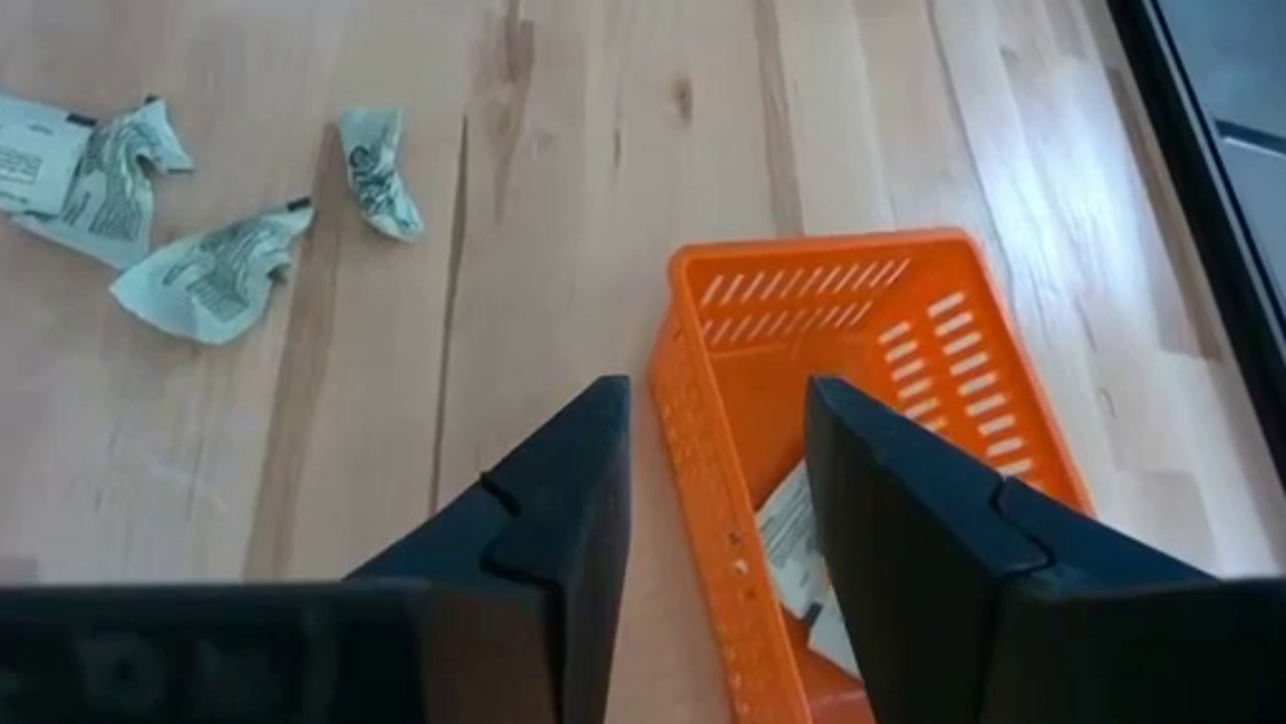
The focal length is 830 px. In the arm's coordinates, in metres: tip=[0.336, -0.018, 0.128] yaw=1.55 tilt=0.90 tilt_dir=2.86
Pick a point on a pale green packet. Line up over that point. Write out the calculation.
Pale green packet: pixel (195, 288)
Going straight down, the gripper lands at: (537, 581)
Offset right in the picture ≈ -0.100 m
Offset up in the picture ≈ 0.068 m
Picture right, in the arm's axes = (cos(yaw), sin(yaw)) = (cos(1.55), sin(1.55)) = (0.021, 1.000)
Picture up, in the arm's axes = (-sin(yaw), cos(yaw)) = (-1.000, 0.021)
Move = offset right × picture right + offset up × picture up = -0.100 × (0.021, 1.000) + 0.068 × (-1.000, 0.021) = (-0.070, -0.099) m
Target = tip + move = (0.336, -0.018) + (-0.070, -0.099) = (0.266, -0.117) m
Distance to move = √((-0.070)² + (-0.099)²) = 0.121 m
Lined up already (within 0.02 m)? 0.121 ≥ 0.02, so no
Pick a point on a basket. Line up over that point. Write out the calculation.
Basket: pixel (868, 309)
Going straight down, the gripper lands at: (537, 581)
Offset right in the picture ≈ 0.106 m
Offset up in the picture ≈ 0.092 m
Picture right, in the arm's axes = (cos(yaw), sin(yaw)) = (cos(1.55), sin(1.55)) = (0.021, 1.000)
Picture up, in the arm's axes = (-sin(yaw), cos(yaw)) = (-1.000, 0.021)
Move = offset right × picture right + offset up × picture up = 0.106 × (0.021, 1.000) + 0.092 × (-1.000, 0.021) = (-0.090, 0.108) m
Target = tip + move = (0.336, -0.018) + (-0.090, 0.108) = (0.246, 0.090) m
Distance to move = √((-0.090)² + 0.108²) = 0.141 m
Lined up already (within 0.02 m)? 0.141 ≥ 0.02, so no
